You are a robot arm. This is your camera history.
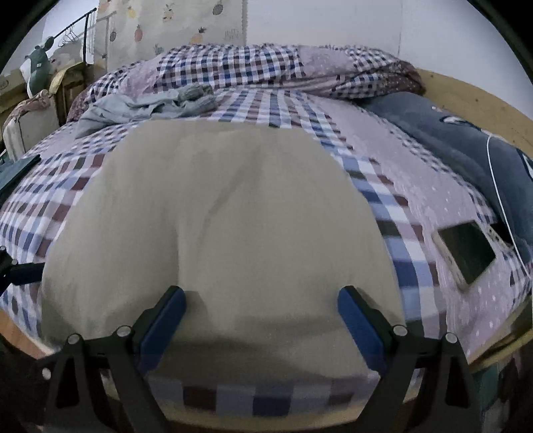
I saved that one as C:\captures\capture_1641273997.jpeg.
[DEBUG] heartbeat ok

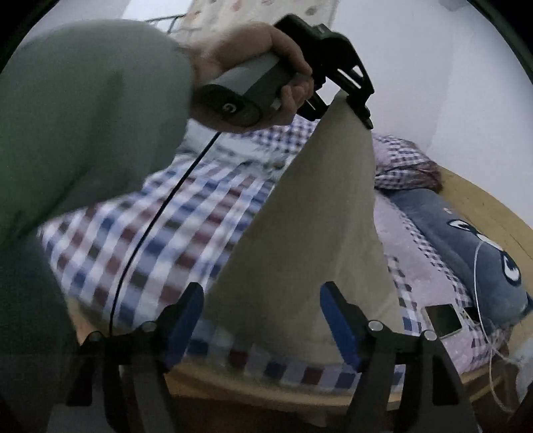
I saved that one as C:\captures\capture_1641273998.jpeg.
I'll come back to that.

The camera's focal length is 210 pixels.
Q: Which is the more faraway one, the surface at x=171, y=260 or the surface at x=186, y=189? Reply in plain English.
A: Ranking the surface at x=171, y=260 and the surface at x=186, y=189 by depth, the farther comes out as the surface at x=186, y=189.
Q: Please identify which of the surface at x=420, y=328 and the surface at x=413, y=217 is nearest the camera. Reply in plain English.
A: Of the surface at x=420, y=328 and the surface at x=413, y=217, the camera is closer to the surface at x=420, y=328.
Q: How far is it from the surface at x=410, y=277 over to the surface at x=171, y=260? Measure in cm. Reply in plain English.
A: The 3D distance between the surface at x=410, y=277 and the surface at x=171, y=260 comes to 47.5 centimetres.
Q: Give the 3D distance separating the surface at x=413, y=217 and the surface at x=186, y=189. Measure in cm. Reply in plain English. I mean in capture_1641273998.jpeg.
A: The real-world distance between the surface at x=413, y=217 and the surface at x=186, y=189 is approximately 98.6 centimetres.
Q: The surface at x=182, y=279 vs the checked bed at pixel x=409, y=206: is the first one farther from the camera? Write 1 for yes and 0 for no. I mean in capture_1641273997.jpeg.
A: 0
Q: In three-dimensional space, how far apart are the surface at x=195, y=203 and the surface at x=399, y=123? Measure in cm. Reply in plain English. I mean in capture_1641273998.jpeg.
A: A straight line from the surface at x=195, y=203 to the surface at x=399, y=123 would be 158.7 centimetres long.
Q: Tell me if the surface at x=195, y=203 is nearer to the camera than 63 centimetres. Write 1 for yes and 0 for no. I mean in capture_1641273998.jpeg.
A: 1
